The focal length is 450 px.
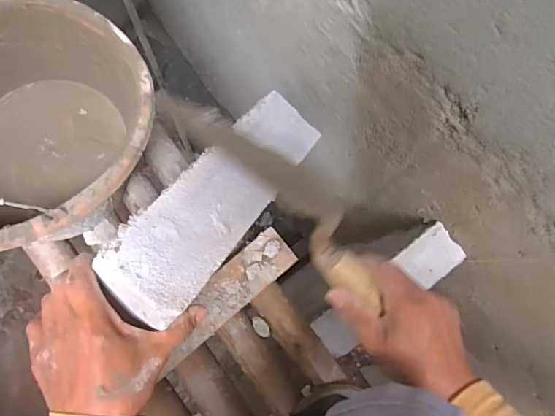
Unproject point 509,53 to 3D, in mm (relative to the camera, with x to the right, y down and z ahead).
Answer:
(208, -139, 407)

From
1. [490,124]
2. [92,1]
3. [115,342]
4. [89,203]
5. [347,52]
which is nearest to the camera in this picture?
[115,342]

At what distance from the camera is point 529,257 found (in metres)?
0.60

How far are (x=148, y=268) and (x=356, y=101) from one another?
0.54 metres

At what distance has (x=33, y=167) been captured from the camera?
570 millimetres

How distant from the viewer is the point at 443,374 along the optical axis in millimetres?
355

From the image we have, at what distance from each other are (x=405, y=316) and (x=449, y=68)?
0.28 m

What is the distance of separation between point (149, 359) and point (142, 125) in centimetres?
23.5

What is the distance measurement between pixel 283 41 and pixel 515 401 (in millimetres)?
942

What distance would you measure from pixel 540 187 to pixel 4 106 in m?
0.64

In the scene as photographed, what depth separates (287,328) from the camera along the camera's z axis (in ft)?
2.00

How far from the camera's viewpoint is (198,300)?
563 mm

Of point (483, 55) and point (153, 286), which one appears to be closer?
point (153, 286)

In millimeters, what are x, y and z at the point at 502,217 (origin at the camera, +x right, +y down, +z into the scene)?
(294, 12, 594)

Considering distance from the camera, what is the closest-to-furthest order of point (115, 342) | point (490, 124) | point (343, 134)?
point (115, 342) < point (490, 124) < point (343, 134)

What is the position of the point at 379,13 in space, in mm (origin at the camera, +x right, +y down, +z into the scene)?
(123, -234, 546)

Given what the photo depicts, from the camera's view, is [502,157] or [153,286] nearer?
[153,286]

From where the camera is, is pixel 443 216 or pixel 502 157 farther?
pixel 443 216

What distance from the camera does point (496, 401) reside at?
13.64 inches

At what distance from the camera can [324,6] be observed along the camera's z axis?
0.65 meters

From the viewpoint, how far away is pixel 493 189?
569mm

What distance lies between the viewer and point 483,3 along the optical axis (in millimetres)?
398

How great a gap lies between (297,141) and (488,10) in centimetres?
21.0
